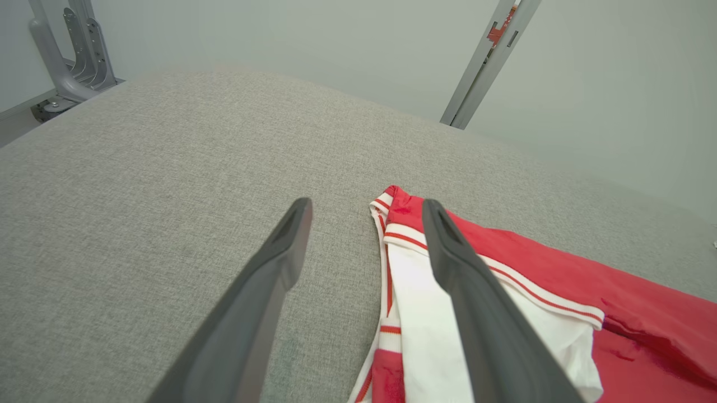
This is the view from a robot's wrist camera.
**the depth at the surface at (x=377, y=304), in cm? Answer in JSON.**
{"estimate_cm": 19.0}

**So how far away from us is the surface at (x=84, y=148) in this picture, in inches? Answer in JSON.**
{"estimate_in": 8.9}

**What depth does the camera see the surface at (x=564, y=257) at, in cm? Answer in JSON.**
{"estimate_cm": 24.5}

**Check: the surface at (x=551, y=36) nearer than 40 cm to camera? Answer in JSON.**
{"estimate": false}

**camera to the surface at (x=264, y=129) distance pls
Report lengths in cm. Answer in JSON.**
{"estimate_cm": 29.6}

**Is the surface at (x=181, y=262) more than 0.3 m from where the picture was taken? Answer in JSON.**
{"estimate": false}

